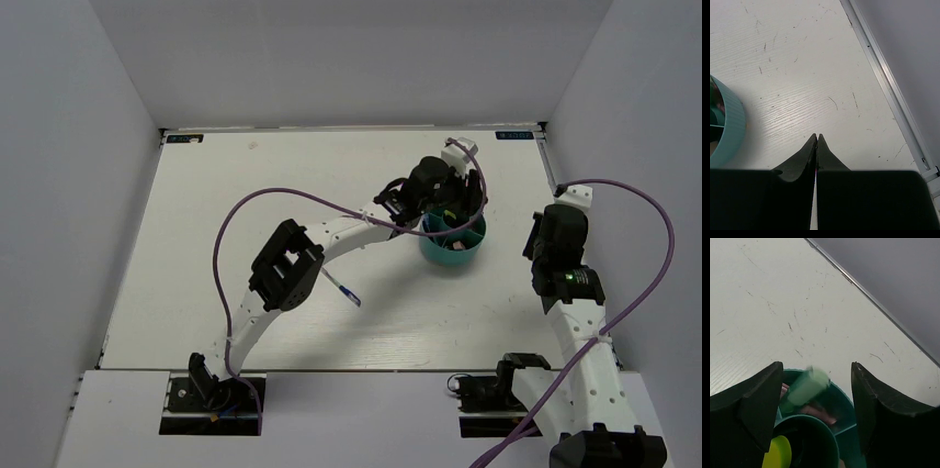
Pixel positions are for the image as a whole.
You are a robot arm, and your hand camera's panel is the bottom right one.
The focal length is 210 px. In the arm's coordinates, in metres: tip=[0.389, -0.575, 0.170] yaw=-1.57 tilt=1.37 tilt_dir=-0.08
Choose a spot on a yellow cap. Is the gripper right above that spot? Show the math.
Yellow cap: pixel (777, 452)
Where the gripper would land: (775, 402)
Gap right in the image ≈ -0.016 m
Gap up in the image ≈ -0.056 m
Image right, in the arm's axes = (cos(yaw), sin(yaw)) = (cos(-1.57), sin(-1.57)) = (0.001, -1.000)
Image up, in the arm's axes = (-sin(yaw), cos(yaw)) = (1.000, 0.001)
Move = gap right × image right + gap up × image up = -0.016 × (0.001, -1.000) + (-0.056) × (1.000, 0.001) = (-0.056, 0.016) m
Target = tip + move = (0.389, -0.575) + (-0.056, 0.016) = (0.333, -0.559) m
Distance to move = √((-0.056)² + 0.016²) = 0.058 m
Lined up (within 0.02 m)? 0.058 ≥ 0.02, so no
